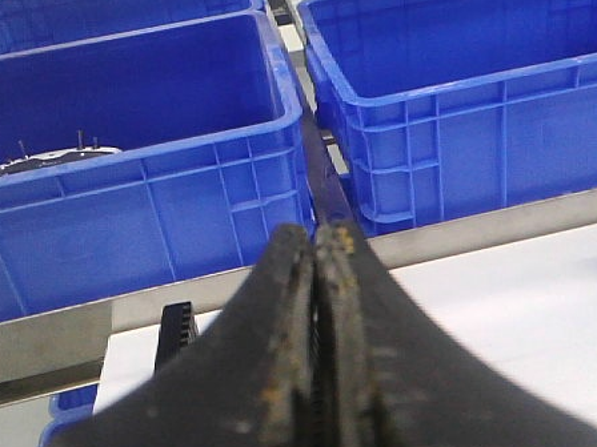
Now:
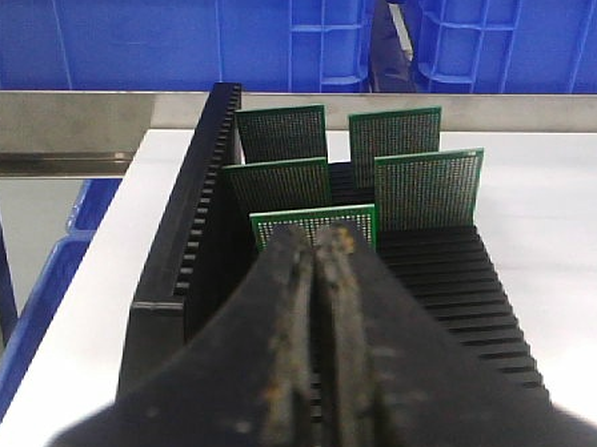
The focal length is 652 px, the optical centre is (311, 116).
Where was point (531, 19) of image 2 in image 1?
[452, 151]
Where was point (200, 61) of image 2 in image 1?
[149, 258]
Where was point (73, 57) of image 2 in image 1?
[22, 284]
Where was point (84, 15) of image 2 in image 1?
[25, 244]
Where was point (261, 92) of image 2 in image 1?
[215, 272]
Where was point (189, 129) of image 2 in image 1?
[152, 326]
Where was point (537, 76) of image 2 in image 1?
[472, 196]
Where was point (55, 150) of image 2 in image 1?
[21, 375]
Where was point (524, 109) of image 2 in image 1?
[467, 230]
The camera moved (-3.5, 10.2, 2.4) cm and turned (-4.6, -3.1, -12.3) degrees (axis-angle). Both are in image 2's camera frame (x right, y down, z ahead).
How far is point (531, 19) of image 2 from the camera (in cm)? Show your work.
In image 1: (452, 151)
Lens distortion: small
Corrected for the turn = (452, 151) rotated by (4.6, 3.1, 12.3) degrees = (483, 132)
Parallax in y = 132 - 19 = 113 px
Pixels from centre = 132 - 116 = 16 px
Depth = (focal length * move down - pixels from centre * move ahead) / parallax = (652 * 10.2 - 16 * 2.4) / 113 = (6650.4 - 38.4) / 113 = 6612 / 113 = 58.5 cm
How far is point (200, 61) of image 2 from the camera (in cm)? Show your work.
In image 1: (149, 258)
Lens distortion: small
Corrected for the turn = (149, 258) rotated by (4.6, 3.1, 12.3) degrees = (167, 170)
Parallax in y = 170 - 61 = 109 px
Pixels from centre = 170 - 116 = 54 px
Depth = (focal length * move down - pixels from centre * move ahead) / parallax = (652 * 10.2 - 54 * 2.4) / 109 = (6650.4 - 129.6) / 109 = 6520.8 / 109 = 59.8 cm
